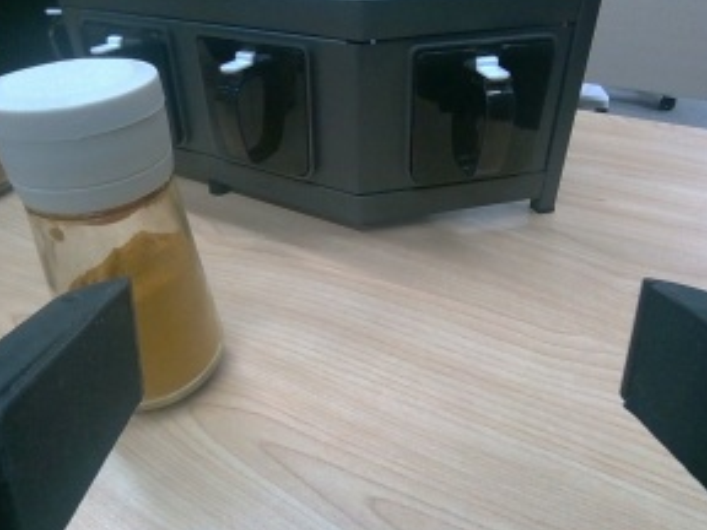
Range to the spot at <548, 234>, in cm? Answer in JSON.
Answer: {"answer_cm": 35.8}
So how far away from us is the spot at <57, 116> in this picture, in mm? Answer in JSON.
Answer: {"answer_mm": 163}
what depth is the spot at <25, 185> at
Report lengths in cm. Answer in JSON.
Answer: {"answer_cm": 17.8}
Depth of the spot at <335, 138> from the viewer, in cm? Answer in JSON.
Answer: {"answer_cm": 32.5}
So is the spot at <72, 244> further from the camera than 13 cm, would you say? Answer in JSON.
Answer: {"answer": true}
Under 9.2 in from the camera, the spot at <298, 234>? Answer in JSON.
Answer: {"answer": false}
